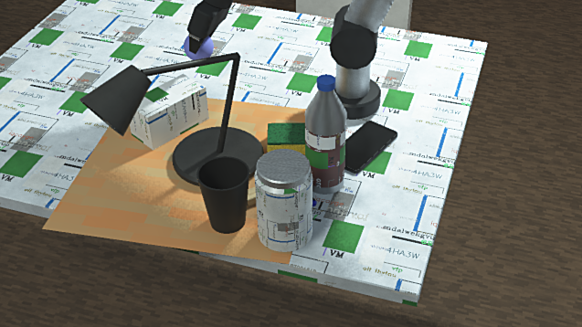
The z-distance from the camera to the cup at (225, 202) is 3.8 ft.
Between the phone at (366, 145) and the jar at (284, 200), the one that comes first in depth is the jar.
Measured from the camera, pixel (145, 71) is 3.8 ft away.
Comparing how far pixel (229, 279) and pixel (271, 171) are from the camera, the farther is pixel (229, 279).
